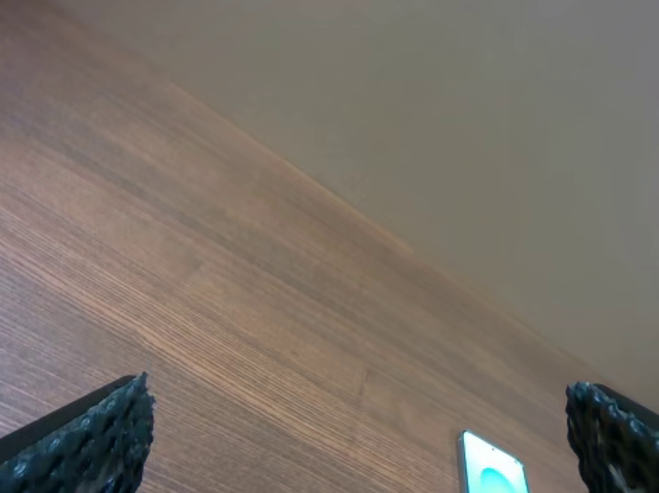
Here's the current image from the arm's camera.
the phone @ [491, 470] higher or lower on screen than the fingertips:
Lower
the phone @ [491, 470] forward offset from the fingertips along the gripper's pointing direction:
18 centimeters
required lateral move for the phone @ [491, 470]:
Right
